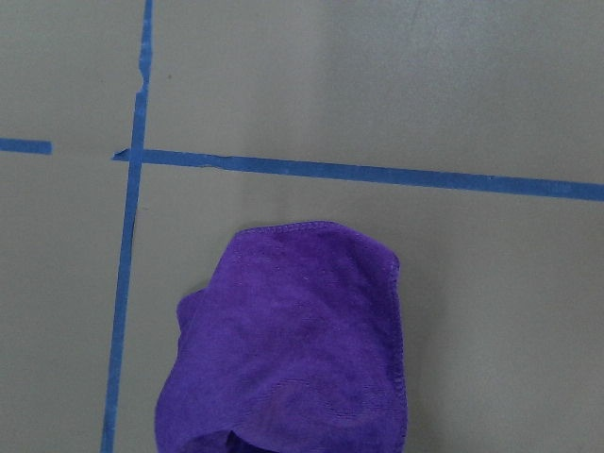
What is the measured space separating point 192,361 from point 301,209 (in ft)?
0.386

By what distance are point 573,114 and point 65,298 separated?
0.368 metres

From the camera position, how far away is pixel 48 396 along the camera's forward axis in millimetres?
334

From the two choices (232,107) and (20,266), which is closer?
(232,107)

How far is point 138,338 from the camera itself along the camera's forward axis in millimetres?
317

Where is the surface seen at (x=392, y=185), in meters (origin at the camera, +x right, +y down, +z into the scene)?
(0.057, -0.025, 0.280)

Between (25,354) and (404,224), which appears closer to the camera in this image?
(404,224)

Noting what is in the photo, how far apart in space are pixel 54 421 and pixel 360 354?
0.801 feet

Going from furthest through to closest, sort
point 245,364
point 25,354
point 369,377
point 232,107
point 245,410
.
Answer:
point 25,354, point 232,107, point 369,377, point 245,364, point 245,410

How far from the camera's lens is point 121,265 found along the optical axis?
1.049ft

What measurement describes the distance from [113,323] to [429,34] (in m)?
0.295

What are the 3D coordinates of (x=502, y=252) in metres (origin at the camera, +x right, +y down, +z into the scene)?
(0.122, 0.017, 0.266)

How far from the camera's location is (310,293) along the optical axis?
0.285 meters

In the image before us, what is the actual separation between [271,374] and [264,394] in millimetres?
15

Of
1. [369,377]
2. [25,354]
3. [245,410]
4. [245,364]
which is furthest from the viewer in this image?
[25,354]

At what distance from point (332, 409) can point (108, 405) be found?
179 mm

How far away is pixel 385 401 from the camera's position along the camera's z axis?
263mm

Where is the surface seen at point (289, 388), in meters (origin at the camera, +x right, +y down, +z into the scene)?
(-0.008, 0.091, 0.243)

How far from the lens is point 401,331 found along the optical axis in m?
0.269

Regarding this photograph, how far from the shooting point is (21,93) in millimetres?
337

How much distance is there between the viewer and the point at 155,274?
1.031 ft

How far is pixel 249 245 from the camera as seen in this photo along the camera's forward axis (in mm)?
285

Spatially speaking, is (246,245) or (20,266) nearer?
(246,245)
